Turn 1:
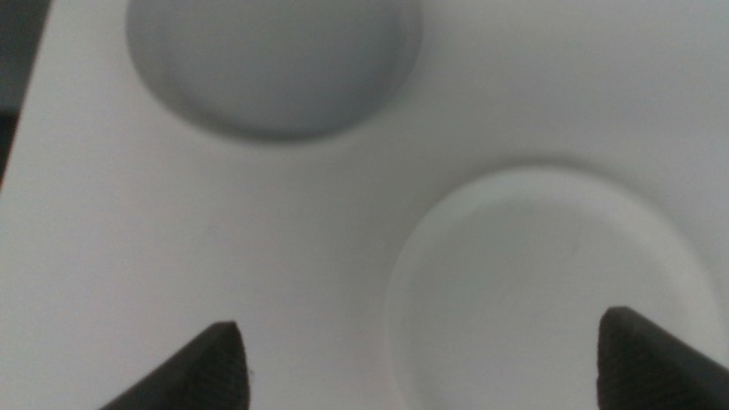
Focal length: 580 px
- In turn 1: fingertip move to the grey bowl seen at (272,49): 9 centimeters left, 3 centimeters up, 30 centimeters forward
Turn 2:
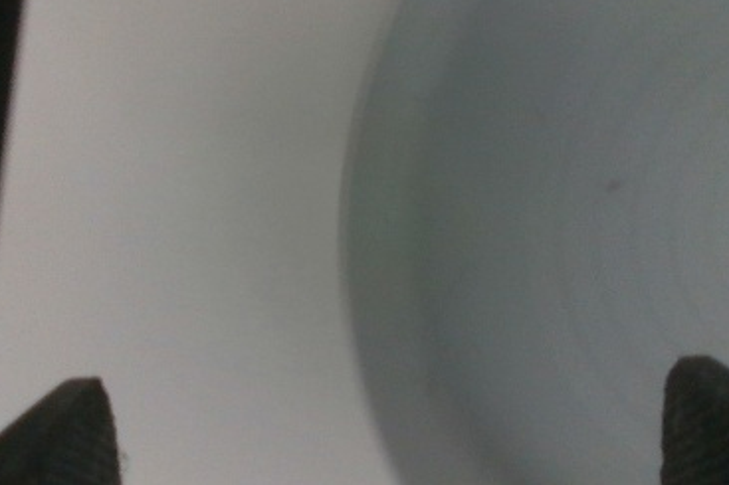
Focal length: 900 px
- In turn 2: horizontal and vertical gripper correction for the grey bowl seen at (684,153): 6 centimeters right, 2 centimeters up
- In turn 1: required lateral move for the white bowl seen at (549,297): right
